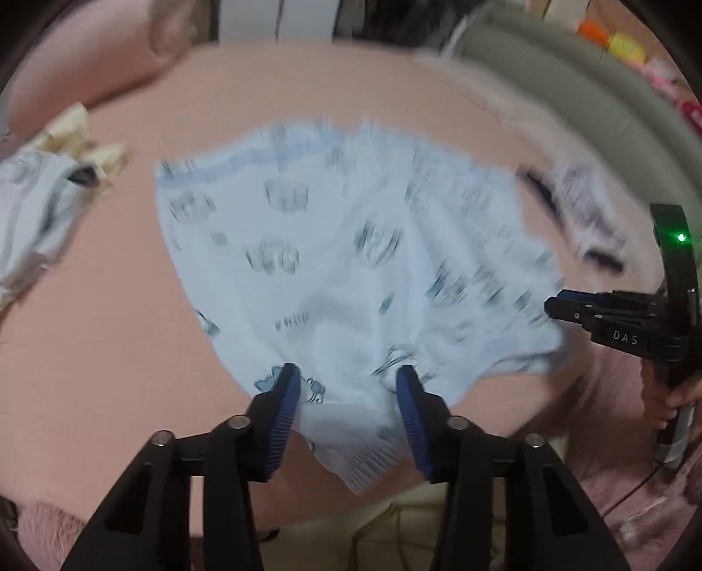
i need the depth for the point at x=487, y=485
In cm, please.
Approximately 4.8 centimetres.
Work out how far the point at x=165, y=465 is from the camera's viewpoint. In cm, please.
The camera is 5.3 centimetres from the point at x=165, y=465.
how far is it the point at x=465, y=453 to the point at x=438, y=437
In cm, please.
The distance is about 1.3 centimetres.
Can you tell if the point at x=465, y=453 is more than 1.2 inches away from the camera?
yes
